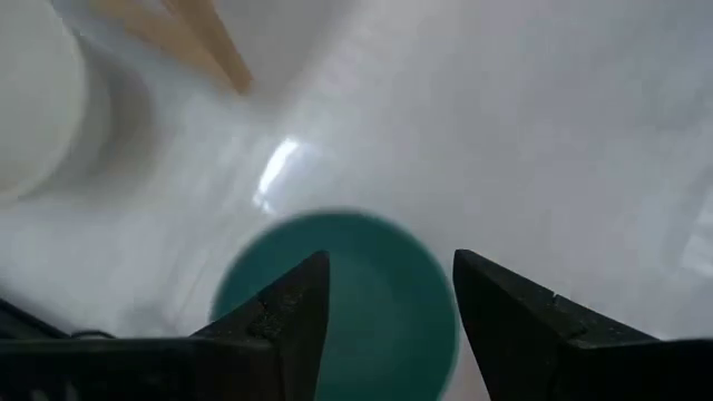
**Question:** How far must you still advance to be level with the white bowl near column 56, row 126? Don't use digits.
**Answer:** twenty centimetres

**Question:** The white bowl near column 56, row 126 sits on which side of the fingers, left or right?
**Answer:** left

**Question:** How far in front of the tool tip does the teal bowl near column 392, row 333 sit along the tool axis, ignoring sideways offset? Don't use digits.
**Answer:** twelve centimetres

